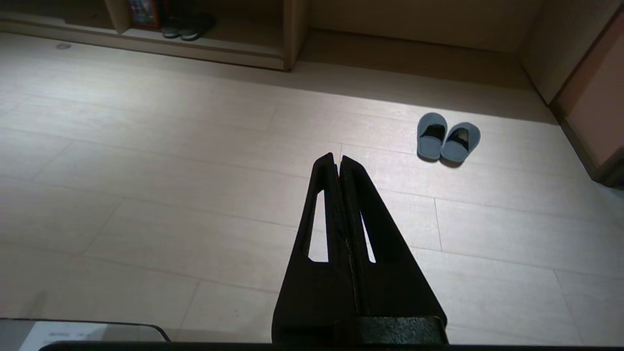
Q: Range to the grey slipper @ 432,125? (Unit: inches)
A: 45.1 in.
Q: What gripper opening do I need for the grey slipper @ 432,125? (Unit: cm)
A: 9.6 cm.
